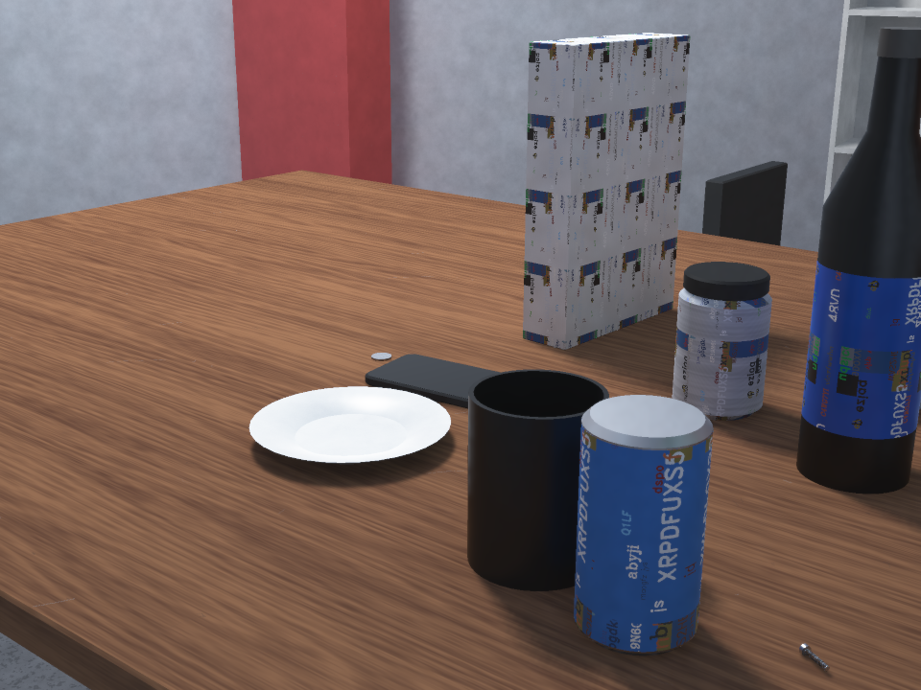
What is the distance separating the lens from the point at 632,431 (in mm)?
570

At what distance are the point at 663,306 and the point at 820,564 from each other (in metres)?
0.517

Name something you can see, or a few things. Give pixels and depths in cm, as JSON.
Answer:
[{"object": "plate", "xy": [349, 425], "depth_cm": 88.7}, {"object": "jar", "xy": [722, 339], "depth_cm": 88.2}]

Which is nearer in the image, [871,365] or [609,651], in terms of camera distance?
[609,651]

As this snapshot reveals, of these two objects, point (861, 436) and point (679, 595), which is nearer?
point (679, 595)

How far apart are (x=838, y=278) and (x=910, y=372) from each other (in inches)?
3.11

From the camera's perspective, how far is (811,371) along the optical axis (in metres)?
0.792

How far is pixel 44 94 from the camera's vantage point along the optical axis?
130.73 inches

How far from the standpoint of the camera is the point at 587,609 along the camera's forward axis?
0.606 meters

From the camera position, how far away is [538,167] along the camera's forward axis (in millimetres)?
1041

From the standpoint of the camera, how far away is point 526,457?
2.092ft

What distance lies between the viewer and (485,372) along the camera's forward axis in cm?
98.8

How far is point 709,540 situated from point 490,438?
171mm

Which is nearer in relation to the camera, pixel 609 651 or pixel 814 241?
pixel 609 651

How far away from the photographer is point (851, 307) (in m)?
0.752

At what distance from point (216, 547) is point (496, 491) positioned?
0.183m

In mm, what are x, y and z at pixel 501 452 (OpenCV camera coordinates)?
(22, 59, 643)

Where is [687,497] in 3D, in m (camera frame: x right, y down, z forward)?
(0.112, 0.075, 0.574)
